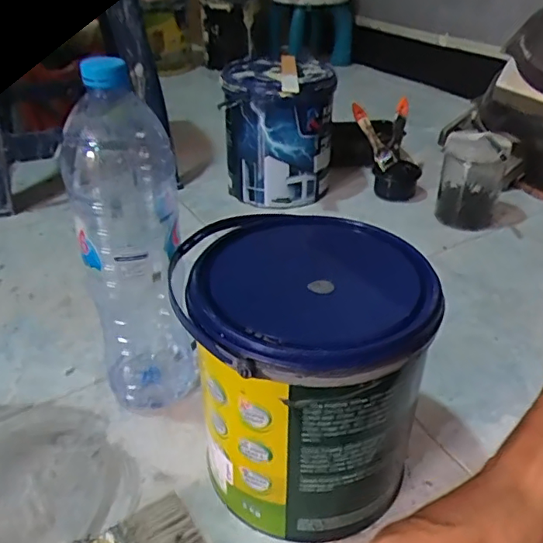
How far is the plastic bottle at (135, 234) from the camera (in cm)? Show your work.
Endpoints: (92, 57), (173, 403)
Actual size ≈ 31.6 cm
Apparent size = √((173 - 92)² + (403 - 57)²) = 355 px
Focal length ≈ 550 px
Distance = focal length × actual size / apparent size = 550 × 31.6 / 355 = 49.0 cm
